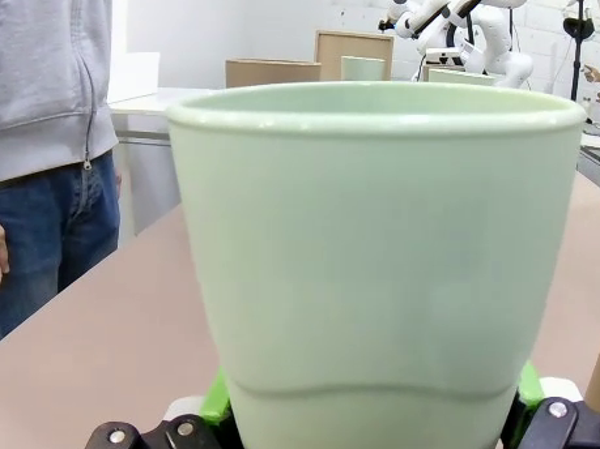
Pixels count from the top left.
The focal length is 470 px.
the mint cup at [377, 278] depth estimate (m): 0.06
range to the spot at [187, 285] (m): 0.35
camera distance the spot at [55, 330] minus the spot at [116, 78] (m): -1.05
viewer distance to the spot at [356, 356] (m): 0.07
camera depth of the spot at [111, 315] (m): 0.30
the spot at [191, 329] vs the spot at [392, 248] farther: spot at [191, 329]
